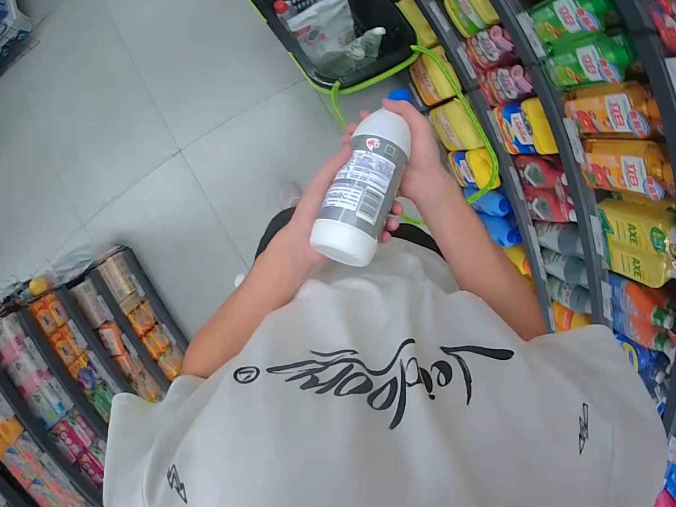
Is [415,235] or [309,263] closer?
[309,263]

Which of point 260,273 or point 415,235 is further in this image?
point 415,235

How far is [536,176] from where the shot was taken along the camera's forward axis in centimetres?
87.9

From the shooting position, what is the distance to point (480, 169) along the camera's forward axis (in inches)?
45.43

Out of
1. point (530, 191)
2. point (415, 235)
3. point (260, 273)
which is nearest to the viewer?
point (260, 273)

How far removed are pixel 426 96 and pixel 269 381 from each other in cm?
126.6

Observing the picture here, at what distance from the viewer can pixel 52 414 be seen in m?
0.674

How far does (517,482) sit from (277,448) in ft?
0.464

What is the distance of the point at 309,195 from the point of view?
400 millimetres

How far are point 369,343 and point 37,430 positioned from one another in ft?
3.137

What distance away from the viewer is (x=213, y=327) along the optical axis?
414mm

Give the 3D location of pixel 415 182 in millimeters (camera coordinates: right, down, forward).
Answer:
(93, -87, 416)

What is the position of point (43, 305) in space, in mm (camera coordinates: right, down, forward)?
(-913, 129, 813)

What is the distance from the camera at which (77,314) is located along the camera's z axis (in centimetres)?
96.0

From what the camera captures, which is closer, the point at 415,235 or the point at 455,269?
the point at 455,269

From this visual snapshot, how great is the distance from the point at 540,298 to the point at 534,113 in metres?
0.706

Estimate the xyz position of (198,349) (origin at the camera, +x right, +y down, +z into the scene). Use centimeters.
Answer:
(-17.2, 11.6, 40.2)

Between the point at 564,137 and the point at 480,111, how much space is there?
0.380 metres

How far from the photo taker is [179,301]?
4.813 ft

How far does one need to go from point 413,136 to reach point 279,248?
0.209 m

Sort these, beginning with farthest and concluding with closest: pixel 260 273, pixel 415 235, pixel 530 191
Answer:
pixel 530 191, pixel 415 235, pixel 260 273

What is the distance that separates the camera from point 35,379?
67.1 cm

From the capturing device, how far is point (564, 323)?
1020mm
